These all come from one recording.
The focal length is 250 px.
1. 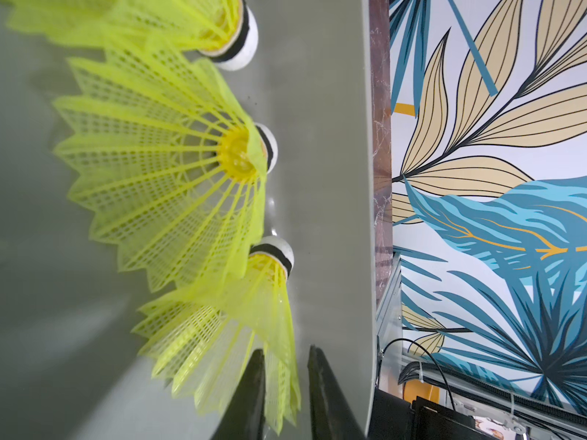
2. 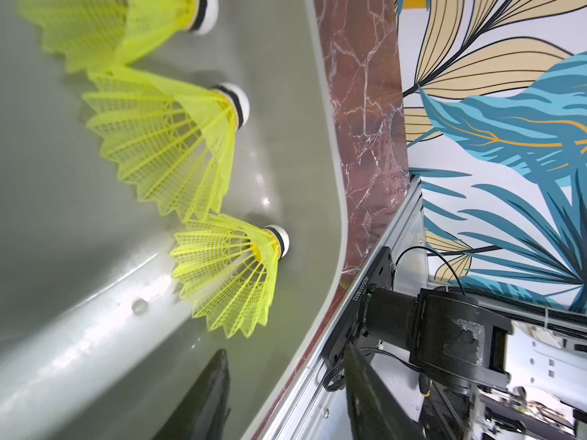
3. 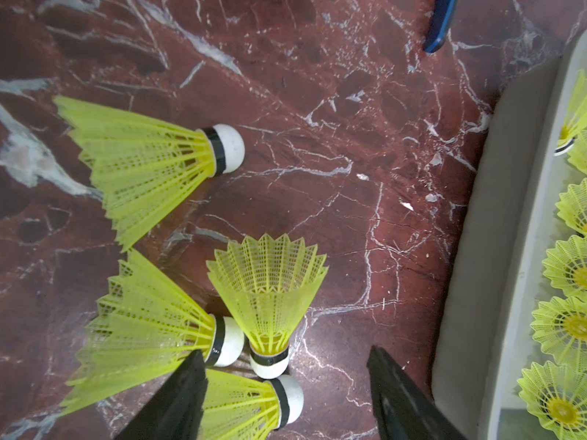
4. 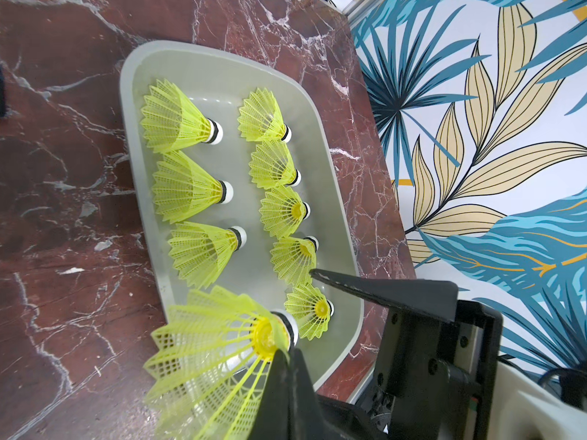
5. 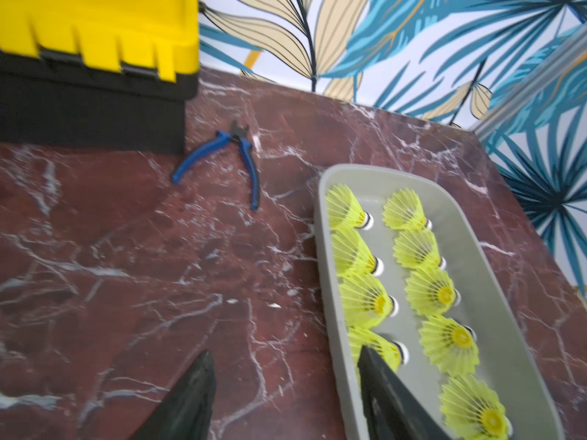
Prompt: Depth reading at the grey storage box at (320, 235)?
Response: 31.0cm

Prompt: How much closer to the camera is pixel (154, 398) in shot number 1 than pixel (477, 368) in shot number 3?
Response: 7.8cm

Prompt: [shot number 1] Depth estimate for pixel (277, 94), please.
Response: 13.4cm

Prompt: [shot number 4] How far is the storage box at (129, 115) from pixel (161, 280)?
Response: 12.4cm

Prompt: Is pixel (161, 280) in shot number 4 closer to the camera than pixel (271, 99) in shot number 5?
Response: yes

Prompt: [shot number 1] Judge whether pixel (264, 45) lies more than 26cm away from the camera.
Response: no

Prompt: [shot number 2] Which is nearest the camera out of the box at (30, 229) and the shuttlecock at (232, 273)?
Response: the box

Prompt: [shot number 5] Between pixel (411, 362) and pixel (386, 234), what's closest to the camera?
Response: pixel (411, 362)

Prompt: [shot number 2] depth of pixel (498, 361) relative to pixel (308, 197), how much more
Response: 7.8cm

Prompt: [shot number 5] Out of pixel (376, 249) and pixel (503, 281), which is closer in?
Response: pixel (376, 249)

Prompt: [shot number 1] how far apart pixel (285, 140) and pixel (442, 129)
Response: 40.8cm

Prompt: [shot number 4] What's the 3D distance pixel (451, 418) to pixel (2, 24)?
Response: 40.2cm

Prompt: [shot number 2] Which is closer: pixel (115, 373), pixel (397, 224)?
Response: pixel (115, 373)

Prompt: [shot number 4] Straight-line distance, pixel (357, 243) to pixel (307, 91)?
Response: 28.9cm

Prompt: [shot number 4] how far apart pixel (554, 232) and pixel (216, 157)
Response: 65.0cm

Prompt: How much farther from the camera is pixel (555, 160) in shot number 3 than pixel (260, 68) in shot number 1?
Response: 15.0cm

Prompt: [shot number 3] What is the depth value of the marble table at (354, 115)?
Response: 19.0cm

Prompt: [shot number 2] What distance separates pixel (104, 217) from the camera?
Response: 11.6cm

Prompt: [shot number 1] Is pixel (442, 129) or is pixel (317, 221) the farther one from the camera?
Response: pixel (442, 129)

